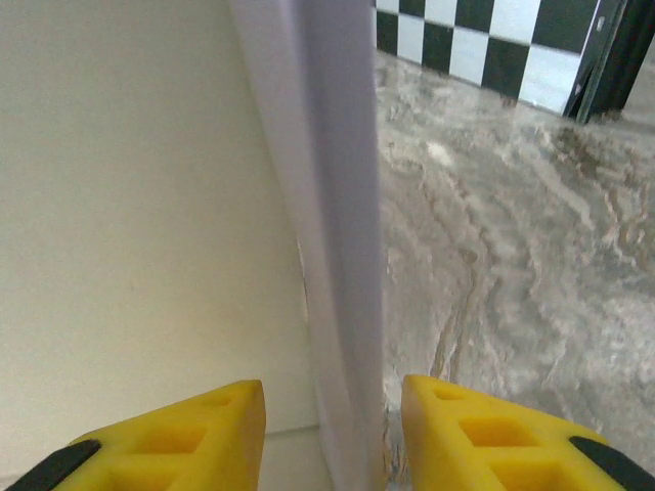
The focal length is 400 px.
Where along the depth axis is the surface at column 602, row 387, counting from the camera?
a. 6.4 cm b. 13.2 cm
b
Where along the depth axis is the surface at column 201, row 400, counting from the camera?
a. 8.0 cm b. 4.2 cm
a
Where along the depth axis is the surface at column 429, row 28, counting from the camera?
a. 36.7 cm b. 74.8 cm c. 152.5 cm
a
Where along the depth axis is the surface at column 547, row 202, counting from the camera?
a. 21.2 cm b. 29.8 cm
a
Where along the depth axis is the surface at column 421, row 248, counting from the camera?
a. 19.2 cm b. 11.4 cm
a
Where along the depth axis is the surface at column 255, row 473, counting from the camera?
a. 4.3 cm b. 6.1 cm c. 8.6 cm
c
